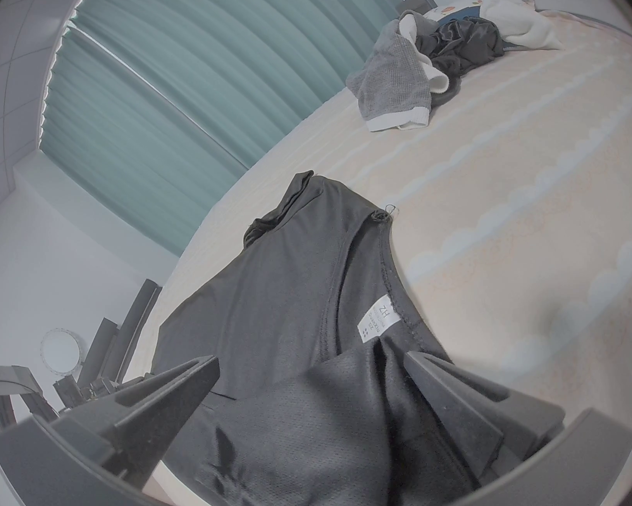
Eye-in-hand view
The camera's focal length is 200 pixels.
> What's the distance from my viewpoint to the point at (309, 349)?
13.8 centimetres
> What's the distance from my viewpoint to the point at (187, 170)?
154.7 centimetres
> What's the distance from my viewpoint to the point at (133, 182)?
150.8 centimetres
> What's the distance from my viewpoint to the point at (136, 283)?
177.1 centimetres
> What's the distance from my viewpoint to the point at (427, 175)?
16.5 centimetres
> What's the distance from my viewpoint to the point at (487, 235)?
10.3 centimetres
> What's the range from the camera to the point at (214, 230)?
73.3 centimetres
